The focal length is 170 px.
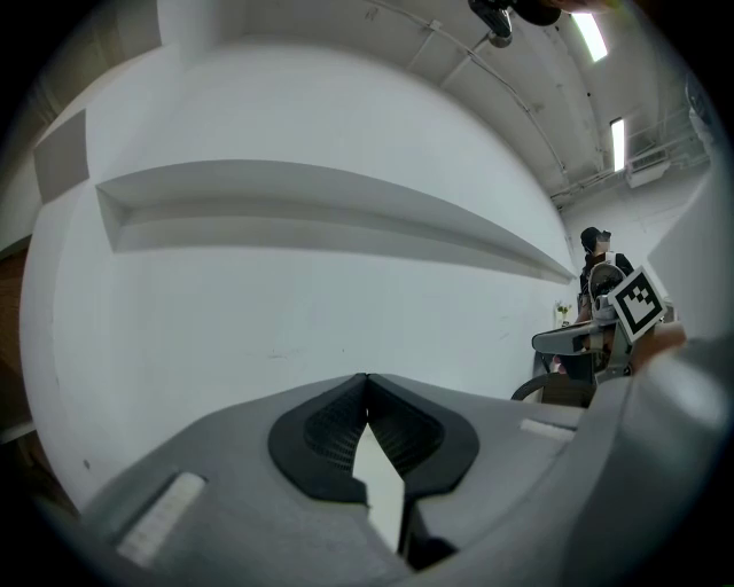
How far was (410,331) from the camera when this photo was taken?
1.867 ft

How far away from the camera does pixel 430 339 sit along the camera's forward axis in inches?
23.57

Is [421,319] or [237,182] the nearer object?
[237,182]

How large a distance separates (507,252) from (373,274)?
1.064 m

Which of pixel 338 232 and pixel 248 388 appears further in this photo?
pixel 338 232

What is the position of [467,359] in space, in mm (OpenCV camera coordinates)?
(439, 299, 665)

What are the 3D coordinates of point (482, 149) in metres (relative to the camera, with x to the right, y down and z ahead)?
(0.742, -0.912, 0.800)

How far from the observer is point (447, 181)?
1.752 ft

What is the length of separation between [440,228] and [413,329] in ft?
1.536

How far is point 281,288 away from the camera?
1.436 ft

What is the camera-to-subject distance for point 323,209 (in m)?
0.520

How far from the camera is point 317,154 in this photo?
0.352 m

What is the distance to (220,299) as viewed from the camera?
37.0 cm

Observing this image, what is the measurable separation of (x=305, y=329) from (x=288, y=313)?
6.3cm

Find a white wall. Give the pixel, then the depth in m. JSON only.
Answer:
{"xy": [288, 311], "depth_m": 0.435}

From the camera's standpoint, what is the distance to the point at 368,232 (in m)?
0.570

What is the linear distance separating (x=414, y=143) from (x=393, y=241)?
1.242 ft
